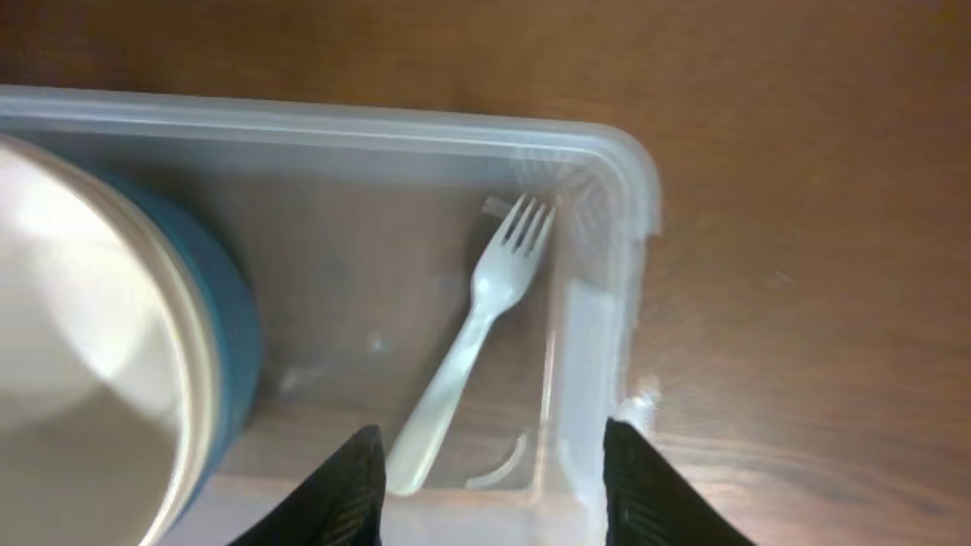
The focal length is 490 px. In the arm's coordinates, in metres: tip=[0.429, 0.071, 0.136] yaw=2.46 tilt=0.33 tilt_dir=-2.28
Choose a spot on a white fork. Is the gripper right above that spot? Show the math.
White fork: pixel (504, 273)
Spot straight below the gripper: (480, 314)
Offset right in the image ≈ 0.012 m
Offset up in the image ≈ 0.019 m
Image right, in the arm's axes = (cos(yaw), sin(yaw)) = (cos(2.46), sin(2.46)) = (-0.777, 0.630)
Image up, in the arm's axes = (-sin(yaw), cos(yaw)) = (-0.630, -0.777)
Move = offset right × image right + offset up × image up = 0.012 × (-0.777, 0.630) + 0.019 × (-0.630, -0.777) = (-0.021, -0.007) m
New position = tip + move = (0.429, 0.071) + (-0.021, -0.007) = (0.408, 0.064) m
Length of the move = √((-0.021)² + (-0.007)²) = 0.022 m
Lined up (within 0.02 m)? 0.022 ≥ 0.02, so no
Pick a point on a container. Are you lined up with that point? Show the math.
Container: pixel (352, 197)
Spot straight below the gripper: (480, 314)
Offset right in the image ≈ -0.061 m
Offset up in the image ≈ 0.055 m
Image right, in the arm's axes = (cos(yaw), sin(yaw)) = (cos(2.46), sin(2.46)) = (-0.777, 0.630)
Image up, in the arm's axes = (-sin(yaw), cos(yaw)) = (-0.630, -0.777)
Move = offset right × image right + offset up × image up = -0.061 × (-0.777, 0.630) + 0.055 × (-0.630, -0.777) = (0.013, -0.081) m
New position = tip + move = (0.429, 0.071) + (0.013, -0.081) = (0.442, -0.010) m
Length of the move = √(0.013² + (-0.081)²) = 0.082 m
Lined up (within 0.02 m)? 0.082 ≥ 0.02, so no
